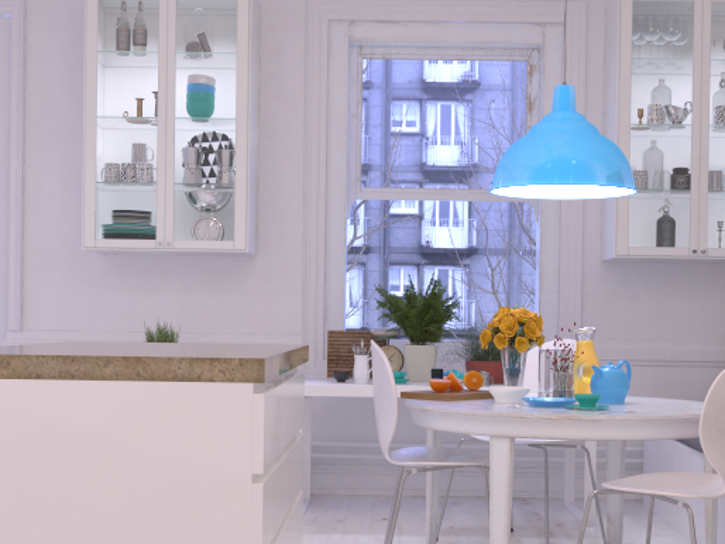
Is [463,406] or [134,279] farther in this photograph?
[134,279]

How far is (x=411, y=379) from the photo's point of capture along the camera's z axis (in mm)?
5957

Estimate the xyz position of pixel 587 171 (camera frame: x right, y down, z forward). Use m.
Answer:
(0.81, -0.36, 4.53)

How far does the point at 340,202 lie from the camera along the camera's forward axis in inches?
260

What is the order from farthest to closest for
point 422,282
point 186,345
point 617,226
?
point 422,282 > point 617,226 > point 186,345

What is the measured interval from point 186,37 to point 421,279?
4077 mm

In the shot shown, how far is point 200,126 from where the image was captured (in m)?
6.20

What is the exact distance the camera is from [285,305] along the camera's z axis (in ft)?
21.5

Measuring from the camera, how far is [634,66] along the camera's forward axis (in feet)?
20.2

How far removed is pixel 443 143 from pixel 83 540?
185 inches

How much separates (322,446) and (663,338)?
187 centimetres

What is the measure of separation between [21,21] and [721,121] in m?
3.60

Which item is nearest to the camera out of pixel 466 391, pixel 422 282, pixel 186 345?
pixel 186 345

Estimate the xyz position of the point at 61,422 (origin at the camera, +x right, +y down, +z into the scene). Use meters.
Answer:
(-0.55, 0.27, 2.28)

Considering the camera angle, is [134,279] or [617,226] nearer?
[617,226]

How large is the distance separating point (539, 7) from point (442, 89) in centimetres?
66

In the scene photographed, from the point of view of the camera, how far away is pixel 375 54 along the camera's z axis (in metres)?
6.73

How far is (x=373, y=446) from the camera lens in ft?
21.2

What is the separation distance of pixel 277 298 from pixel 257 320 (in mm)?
157

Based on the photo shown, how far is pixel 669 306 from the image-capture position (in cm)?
650

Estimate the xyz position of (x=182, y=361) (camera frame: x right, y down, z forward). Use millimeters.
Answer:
(-328, 164, 2282)

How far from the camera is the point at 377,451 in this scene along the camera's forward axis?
256 inches
